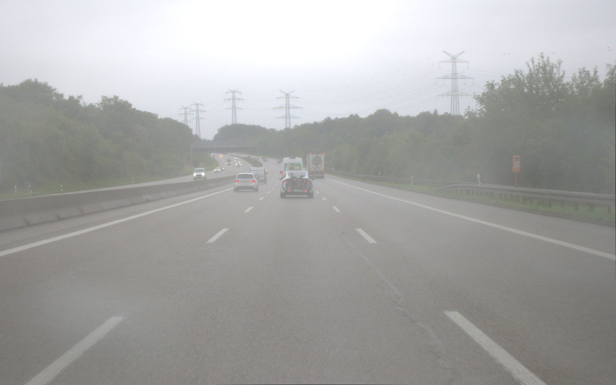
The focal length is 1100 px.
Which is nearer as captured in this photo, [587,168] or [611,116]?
[611,116]

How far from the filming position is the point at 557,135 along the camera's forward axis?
182 ft

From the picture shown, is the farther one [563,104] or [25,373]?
[563,104]

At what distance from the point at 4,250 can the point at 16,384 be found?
14.0m

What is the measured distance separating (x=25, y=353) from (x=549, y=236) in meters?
18.4

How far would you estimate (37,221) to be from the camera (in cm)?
3124

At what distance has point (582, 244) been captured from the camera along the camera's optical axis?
2313 centimetres

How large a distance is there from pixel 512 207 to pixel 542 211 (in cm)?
517

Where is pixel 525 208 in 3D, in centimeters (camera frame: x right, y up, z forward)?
(877, -77, 4386)

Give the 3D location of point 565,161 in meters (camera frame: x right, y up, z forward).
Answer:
(14.00, 1.43, 59.36)

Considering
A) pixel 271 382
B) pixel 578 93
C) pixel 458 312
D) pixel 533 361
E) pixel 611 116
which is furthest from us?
pixel 578 93

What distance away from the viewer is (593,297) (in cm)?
1348

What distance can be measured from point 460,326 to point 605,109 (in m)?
40.4

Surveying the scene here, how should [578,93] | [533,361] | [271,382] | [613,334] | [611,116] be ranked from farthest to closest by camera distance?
[578,93]
[611,116]
[613,334]
[533,361]
[271,382]

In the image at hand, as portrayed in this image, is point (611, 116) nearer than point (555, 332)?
No

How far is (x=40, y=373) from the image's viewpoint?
331 inches

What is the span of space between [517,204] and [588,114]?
11.1 m

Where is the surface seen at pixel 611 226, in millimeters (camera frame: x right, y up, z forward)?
(8603, -1051, 30904)

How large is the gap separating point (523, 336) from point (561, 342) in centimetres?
58

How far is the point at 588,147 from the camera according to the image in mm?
55102

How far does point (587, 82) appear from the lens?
64.7m

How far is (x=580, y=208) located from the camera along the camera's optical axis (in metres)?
38.3

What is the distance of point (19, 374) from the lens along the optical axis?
27.1ft
